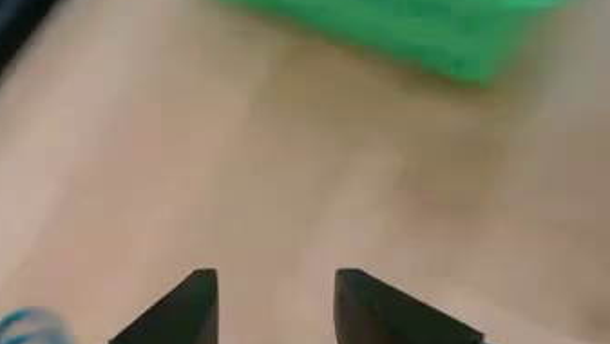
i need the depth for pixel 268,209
0.209 m

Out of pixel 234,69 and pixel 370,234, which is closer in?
pixel 370,234

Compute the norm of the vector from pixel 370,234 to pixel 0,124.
0.162 m

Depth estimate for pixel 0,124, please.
0.238 m

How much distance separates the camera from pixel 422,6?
0.191 m

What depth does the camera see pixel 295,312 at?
0.190 m

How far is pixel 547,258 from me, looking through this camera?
0.192 m

